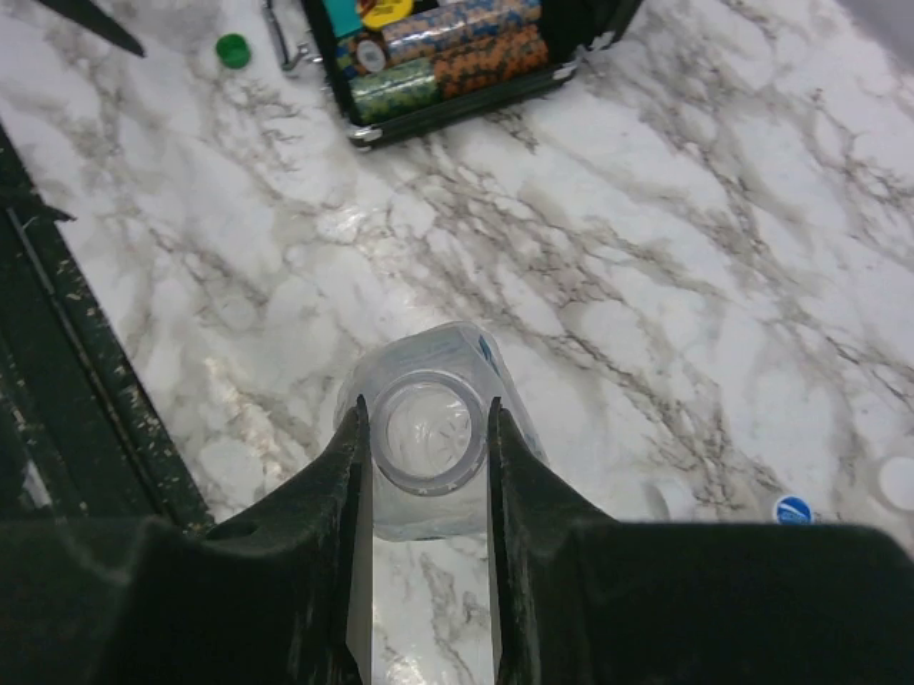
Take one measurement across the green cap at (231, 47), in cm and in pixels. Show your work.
Real size ≈ 3.1 cm
Opposite edges: (226, 36), (241, 67)
Apparent size = √((241 - 226)² + (67 - 36)²) = 34 px
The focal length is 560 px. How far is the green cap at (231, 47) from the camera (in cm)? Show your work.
Distance = focal length × real size / apparent size = 560 × 3.1 / 34 = 51.1 cm
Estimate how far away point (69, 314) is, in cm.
46.1
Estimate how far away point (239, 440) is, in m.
0.431
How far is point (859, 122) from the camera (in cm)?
48.9
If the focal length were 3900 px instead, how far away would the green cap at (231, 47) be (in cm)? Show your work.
Distance = focal length × real size / apparent size = 3900 × 3.1 / 34 = 355.6 cm
